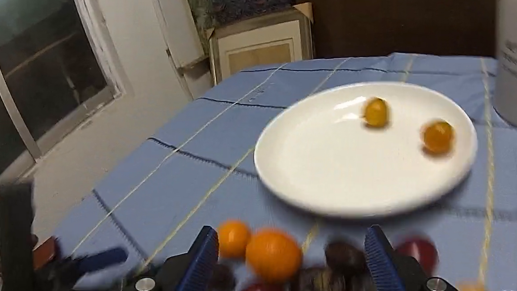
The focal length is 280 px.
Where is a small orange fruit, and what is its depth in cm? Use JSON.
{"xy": [274, 256], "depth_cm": 19.6}
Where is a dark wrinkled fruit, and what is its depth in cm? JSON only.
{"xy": [312, 286], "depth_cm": 18.8}
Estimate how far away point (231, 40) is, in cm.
135.9
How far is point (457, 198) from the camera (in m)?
0.23
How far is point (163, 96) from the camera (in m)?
1.35
